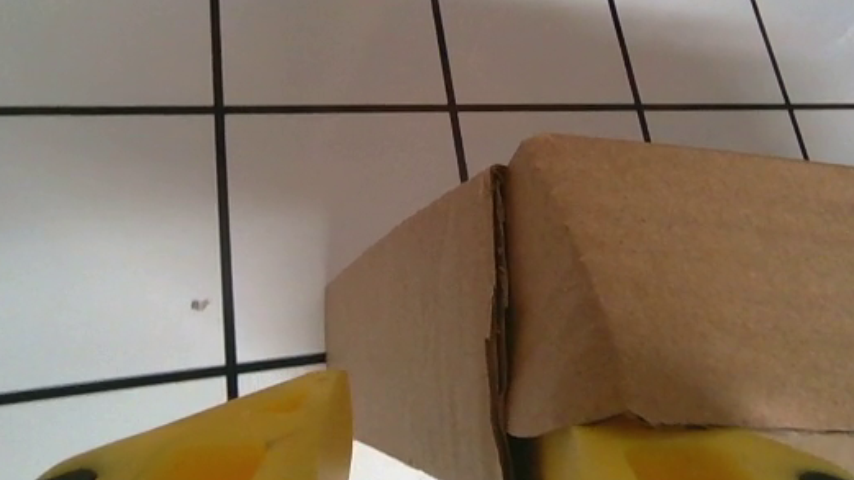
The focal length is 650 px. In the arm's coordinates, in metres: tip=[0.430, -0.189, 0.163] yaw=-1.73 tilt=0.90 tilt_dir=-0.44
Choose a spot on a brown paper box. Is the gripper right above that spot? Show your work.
Brown paper box: pixel (694, 287)
Spot straight below the gripper: (298, 423)
Error right in the picture ≈ 0.028 m
Error up in the picture ≈ 0.014 m
Picture right, in the arm's axes = (cos(yaw), sin(yaw)) = (cos(-1.73), sin(-1.73)) = (-0.159, -0.987)
Picture up, in the arm's axes = (-sin(yaw), cos(yaw)) = (0.987, -0.159)
Move = error right * picture right + error up * picture up = 0.028 * (-0.159, -0.987) + 0.014 * (0.987, -0.159) = (0.009, -0.030) m
Goal = tip + move = (0.430, -0.189) + (0.009, -0.030) = (0.439, -0.219) m
Distance to move = sqrt(0.009^2 + (-0.030)^2) = 0.031 m
Lined up (within 0.02 m)? 0.031 >= 0.02, so no
